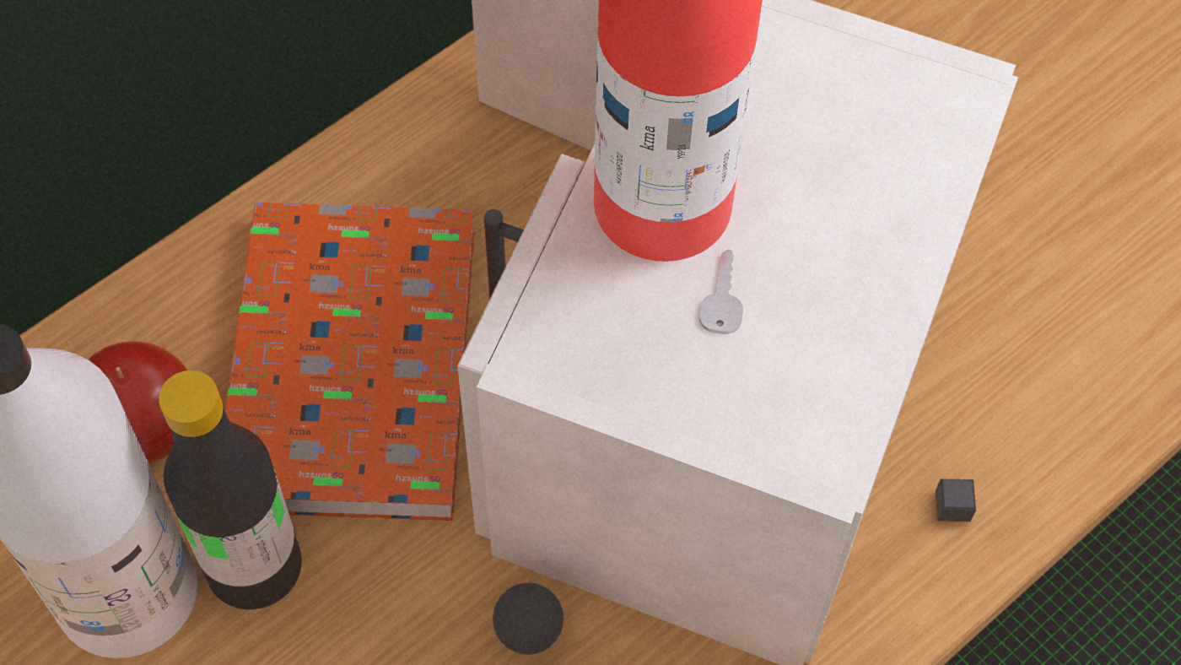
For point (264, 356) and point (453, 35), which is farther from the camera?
point (453, 35)

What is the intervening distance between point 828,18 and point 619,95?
238 millimetres

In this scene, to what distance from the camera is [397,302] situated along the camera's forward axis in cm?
123.3

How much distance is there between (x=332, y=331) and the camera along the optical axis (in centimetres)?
122.2

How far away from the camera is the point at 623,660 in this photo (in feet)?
3.754

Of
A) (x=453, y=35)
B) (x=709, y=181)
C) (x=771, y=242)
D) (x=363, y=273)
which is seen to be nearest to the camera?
(x=709, y=181)

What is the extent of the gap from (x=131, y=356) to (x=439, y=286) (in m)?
0.204

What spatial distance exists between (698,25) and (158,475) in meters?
0.533

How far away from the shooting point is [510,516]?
1.108 m

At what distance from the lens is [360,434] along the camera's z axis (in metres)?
1.187

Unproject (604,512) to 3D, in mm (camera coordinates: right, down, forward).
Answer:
(8, 100, 1050)

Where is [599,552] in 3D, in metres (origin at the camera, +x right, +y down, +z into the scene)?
(0.005, 0.129, 1.103)

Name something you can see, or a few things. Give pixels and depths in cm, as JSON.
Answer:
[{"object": "book", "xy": [355, 355], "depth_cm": 121.4}, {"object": "ball", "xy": [528, 619], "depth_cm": 111.3}]

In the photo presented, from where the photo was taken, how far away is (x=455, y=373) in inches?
47.58

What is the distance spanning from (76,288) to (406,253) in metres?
0.595

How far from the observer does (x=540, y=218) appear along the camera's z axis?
1025mm

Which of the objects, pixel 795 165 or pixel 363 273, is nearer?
pixel 795 165

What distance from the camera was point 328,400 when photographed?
119.8 centimetres
